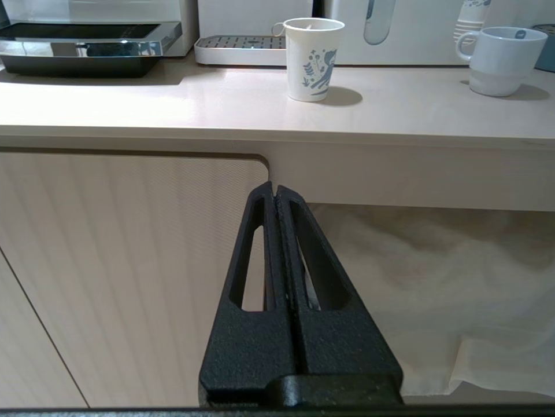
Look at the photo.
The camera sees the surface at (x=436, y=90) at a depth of fifty-six centimetres.
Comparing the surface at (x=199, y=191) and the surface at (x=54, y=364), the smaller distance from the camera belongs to the surface at (x=199, y=191).
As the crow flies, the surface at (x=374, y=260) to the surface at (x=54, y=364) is seventy centimetres.
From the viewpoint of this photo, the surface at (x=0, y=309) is sixty-four centimetres away.
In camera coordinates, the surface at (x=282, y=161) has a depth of forty-seven centimetres.
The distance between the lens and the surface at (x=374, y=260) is seventy-six centimetres.
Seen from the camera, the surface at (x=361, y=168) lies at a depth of forty-seven centimetres.
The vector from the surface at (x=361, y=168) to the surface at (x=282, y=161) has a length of ten centimetres.
